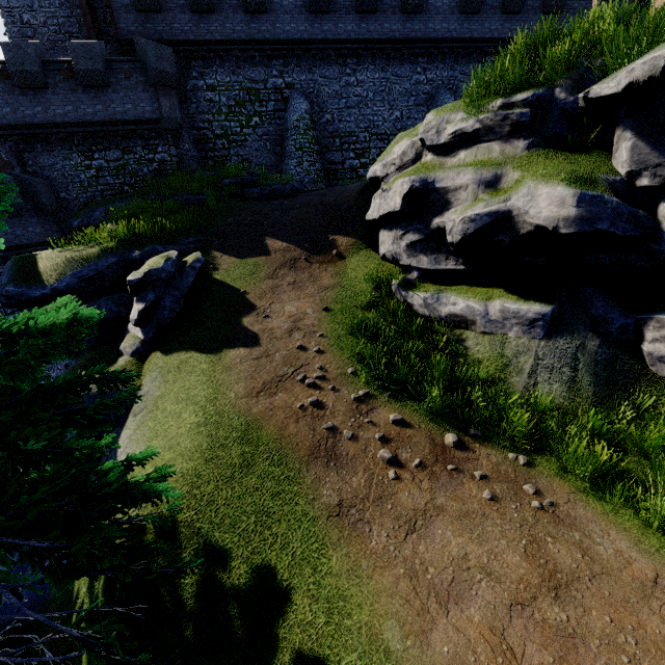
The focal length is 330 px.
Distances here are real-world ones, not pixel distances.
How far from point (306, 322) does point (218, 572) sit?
696cm

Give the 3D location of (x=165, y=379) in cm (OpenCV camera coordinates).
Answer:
(-477, 135, 952)

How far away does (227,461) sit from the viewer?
6812 mm

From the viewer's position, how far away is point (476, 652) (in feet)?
13.8

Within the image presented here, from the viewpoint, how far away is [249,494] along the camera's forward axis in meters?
6.30

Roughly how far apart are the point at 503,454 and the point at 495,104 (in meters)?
8.21

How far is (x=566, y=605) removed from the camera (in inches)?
181

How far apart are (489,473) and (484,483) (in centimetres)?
32

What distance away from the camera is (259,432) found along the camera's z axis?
24.2 feet

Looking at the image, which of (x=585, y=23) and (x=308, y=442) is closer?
(x=308, y=442)

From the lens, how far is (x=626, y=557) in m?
5.12

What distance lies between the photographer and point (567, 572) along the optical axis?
498 cm

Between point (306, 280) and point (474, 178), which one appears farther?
point (306, 280)

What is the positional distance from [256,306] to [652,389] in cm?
1081

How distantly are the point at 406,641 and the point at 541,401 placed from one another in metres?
5.69

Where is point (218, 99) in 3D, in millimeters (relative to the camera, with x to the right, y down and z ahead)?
(-7378, -15127, 21562)

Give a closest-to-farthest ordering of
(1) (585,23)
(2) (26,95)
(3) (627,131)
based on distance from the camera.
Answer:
(3) (627,131)
(1) (585,23)
(2) (26,95)

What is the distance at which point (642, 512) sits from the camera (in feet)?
18.1

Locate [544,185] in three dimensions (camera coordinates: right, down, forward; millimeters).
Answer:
(4553, -3151, 7125)

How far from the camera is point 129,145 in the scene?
63.4 feet

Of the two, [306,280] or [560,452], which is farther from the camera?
[306,280]

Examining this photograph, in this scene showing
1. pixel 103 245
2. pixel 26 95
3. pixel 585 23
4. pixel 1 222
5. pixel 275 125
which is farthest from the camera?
pixel 275 125

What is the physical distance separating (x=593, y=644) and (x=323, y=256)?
13.1 m
